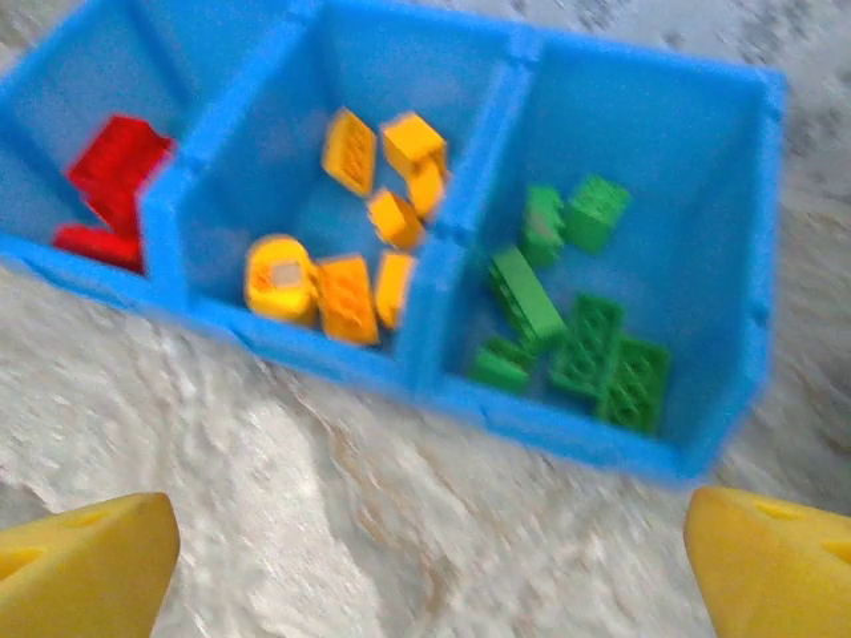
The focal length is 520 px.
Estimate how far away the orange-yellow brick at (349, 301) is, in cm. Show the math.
True size ≈ 3.4 cm
Edge pixels: (319, 307), (372, 298)
Size in pixels = √((372 - 319)² + (307 - 298)²) = 54 px
Depth = focal length × true size / size in pixels = 520 × 3.4 / 54 = 32.7 cm
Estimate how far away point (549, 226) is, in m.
0.351
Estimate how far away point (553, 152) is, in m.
0.391
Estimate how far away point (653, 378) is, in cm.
31.1
